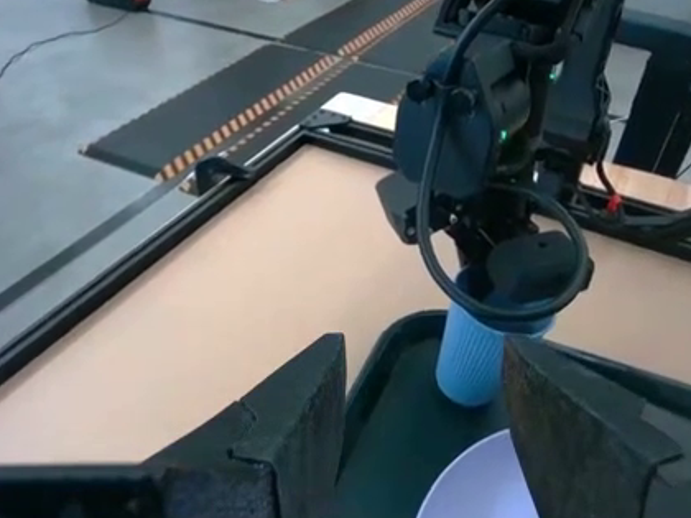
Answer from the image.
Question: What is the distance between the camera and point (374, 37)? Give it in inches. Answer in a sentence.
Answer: Point (374, 37) lies at roughly 144.5 inches from the camera.

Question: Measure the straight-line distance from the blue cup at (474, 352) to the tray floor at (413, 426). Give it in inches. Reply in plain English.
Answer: Straight-line distance, the blue cup at (474, 352) to the tray floor at (413, 426): 3.8 inches.

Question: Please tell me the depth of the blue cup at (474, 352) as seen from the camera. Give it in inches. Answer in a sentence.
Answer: From where the picture was taken, the blue cup at (474, 352) is about 17.7 inches away.

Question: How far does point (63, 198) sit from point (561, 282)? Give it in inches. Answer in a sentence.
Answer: A string stretched from point (561, 282) to point (63, 198) would measure 98.5 inches.

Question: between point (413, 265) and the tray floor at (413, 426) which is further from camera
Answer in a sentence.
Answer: Comparing how far point (413, 265) and the tray floor at (413, 426) are from the camera, the farther is point (413, 265).

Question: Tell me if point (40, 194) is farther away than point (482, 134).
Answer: yep

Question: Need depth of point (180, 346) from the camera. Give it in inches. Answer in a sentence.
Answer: In this image, the depth of point (180, 346) is roughly 22.1 inches.

